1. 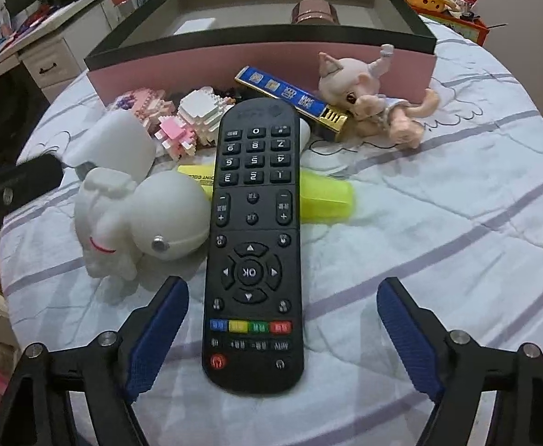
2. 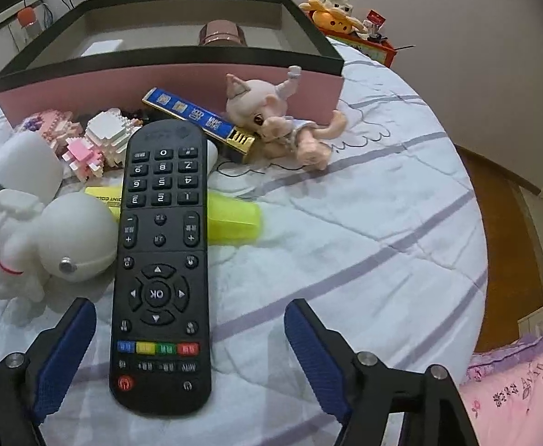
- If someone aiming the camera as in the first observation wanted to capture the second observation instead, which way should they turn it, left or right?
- right
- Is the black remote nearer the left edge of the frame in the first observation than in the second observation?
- no
